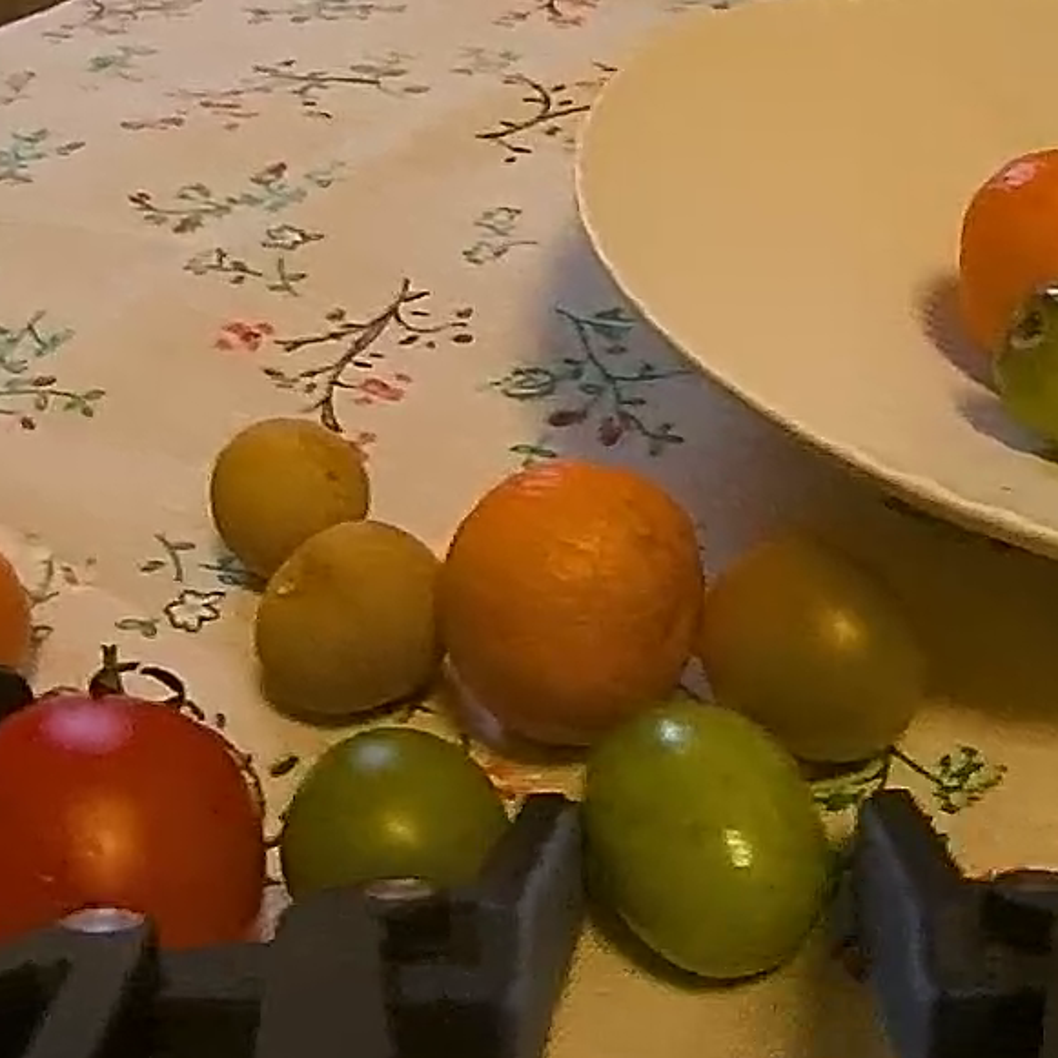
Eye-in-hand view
Tell me the distance from the viewpoint to the orange at x=569, y=581.

0.165 m

Tell me the distance from the viewpoint to the green fruit at x=701, y=820.

0.145 m

Tell me the distance from the viewpoint to the white ribbed plate at x=782, y=162.

0.255 m

